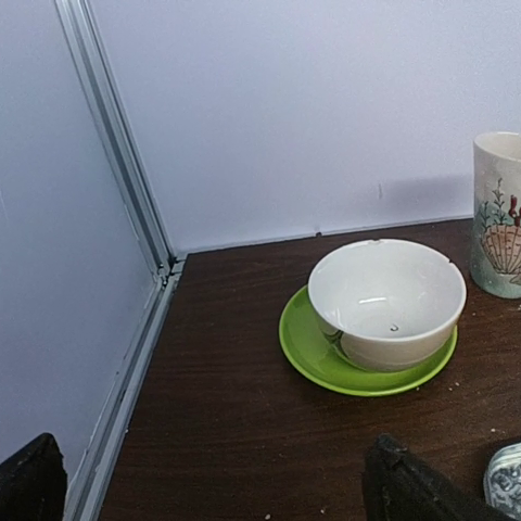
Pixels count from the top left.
Prompt: If the wrist turned the camera toward the shell-pattern mug, would it be turning left or right?
Options: left | right
Response: right

Prompt: If the goal is to get the shell-pattern mug nearer the photo's vertical midline, should I tap its left or right side?
Options: left | right
Response: right

